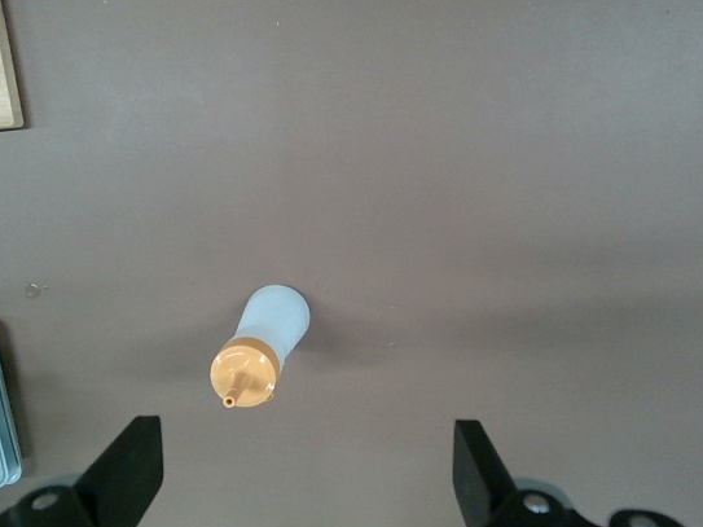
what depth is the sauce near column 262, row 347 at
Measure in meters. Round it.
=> In camera coordinates, the sauce near column 262, row 347 has a depth of 0.40 m.
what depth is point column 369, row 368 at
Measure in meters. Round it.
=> In camera coordinates, point column 369, row 368 has a depth of 0.56 m.
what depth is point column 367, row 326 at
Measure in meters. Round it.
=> In camera coordinates, point column 367, row 326 has a depth of 0.55 m.
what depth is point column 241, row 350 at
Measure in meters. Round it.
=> In camera coordinates, point column 241, row 350 has a depth of 0.39 m.
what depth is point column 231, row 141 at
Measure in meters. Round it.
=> In camera coordinates, point column 231, row 141 has a depth of 0.51 m.
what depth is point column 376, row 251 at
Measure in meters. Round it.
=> In camera coordinates, point column 376, row 251 has a depth of 0.53 m.
